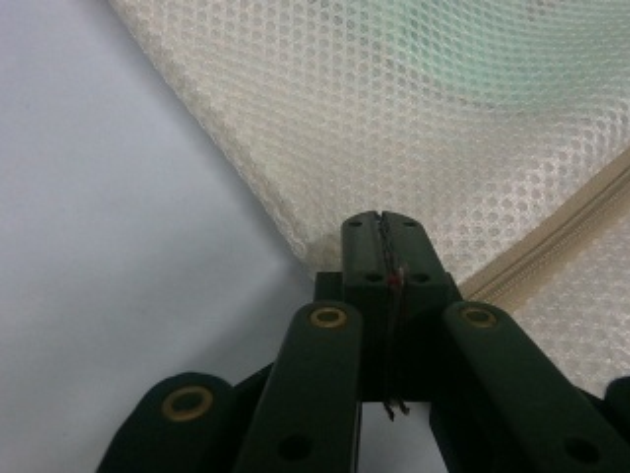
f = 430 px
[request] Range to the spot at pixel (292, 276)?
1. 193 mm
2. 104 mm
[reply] 2.
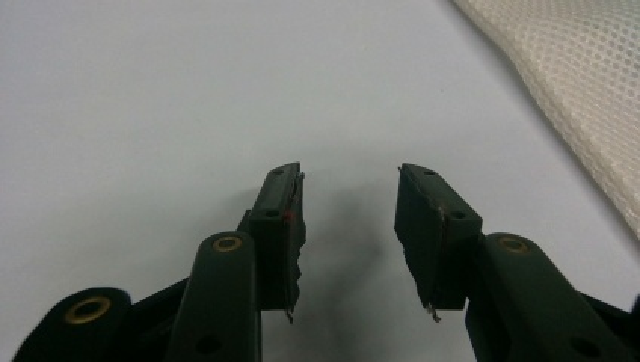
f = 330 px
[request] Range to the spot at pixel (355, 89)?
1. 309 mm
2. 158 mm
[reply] 2.
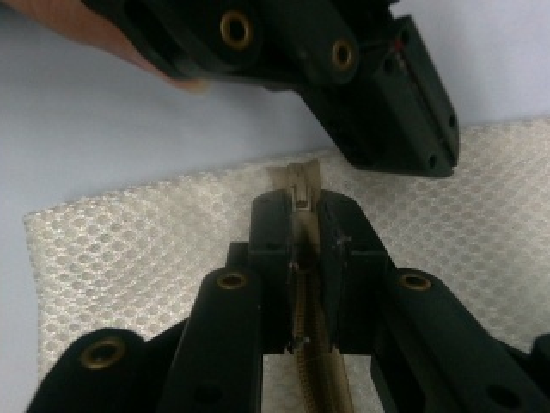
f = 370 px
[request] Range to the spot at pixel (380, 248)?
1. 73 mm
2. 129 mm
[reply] 1.
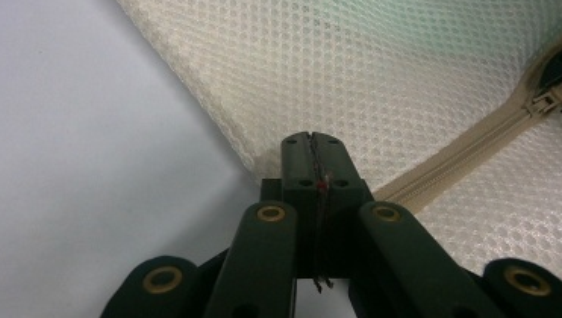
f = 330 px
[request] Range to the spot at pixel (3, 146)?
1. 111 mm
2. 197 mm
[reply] 1.
